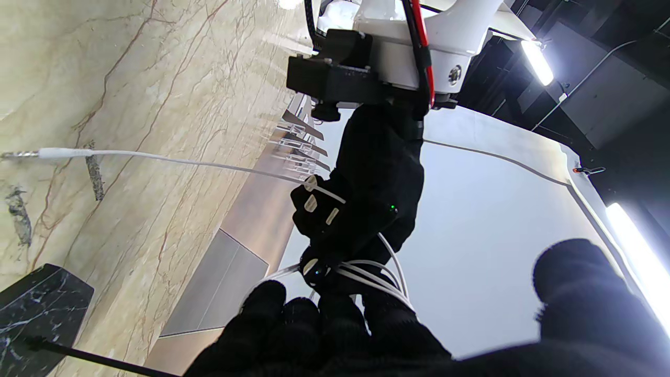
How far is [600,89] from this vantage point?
2663 mm

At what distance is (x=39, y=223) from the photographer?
177mm

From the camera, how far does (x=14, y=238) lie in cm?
16.4

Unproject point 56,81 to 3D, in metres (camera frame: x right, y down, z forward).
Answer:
(-0.158, -0.061, 0.160)

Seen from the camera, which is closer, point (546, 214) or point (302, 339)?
point (302, 339)

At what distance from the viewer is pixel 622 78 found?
248.3cm

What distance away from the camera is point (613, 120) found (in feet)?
8.16

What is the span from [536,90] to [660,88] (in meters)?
1.44

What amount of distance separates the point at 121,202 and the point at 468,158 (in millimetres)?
1077

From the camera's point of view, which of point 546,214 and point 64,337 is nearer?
point 64,337

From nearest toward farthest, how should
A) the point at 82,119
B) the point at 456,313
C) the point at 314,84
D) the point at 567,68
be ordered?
the point at 314,84 → the point at 82,119 → the point at 456,313 → the point at 567,68

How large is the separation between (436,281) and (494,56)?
4.77 m

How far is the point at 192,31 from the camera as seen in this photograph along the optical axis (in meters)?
0.27

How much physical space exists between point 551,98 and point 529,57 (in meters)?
0.55

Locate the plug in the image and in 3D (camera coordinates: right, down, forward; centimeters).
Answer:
[21, 154], at (-17.2, -1.9, 15.4)

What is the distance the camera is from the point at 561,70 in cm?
319.7

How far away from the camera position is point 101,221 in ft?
0.76

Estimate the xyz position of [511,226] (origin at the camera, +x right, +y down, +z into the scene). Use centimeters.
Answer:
(55.0, 11.8, 88.5)
